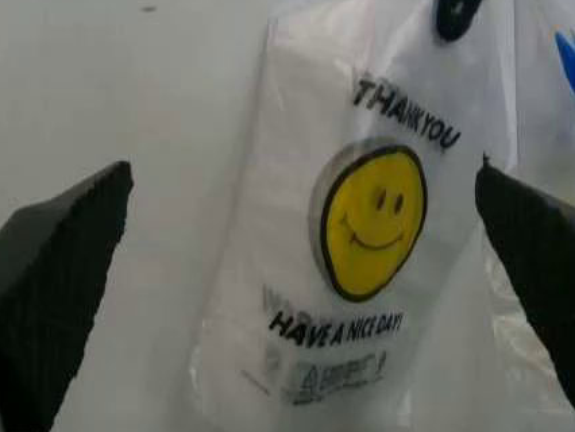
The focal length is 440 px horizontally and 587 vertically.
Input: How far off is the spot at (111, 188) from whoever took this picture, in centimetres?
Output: 10.7 centimetres
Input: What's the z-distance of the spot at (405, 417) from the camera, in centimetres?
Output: 53.0 centimetres
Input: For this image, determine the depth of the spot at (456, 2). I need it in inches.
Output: 14.8 inches
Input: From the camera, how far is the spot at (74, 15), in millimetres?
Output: 335 millimetres
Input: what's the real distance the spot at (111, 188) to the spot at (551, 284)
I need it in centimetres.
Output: 10.2 centimetres
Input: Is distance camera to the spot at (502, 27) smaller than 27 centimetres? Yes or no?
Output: No
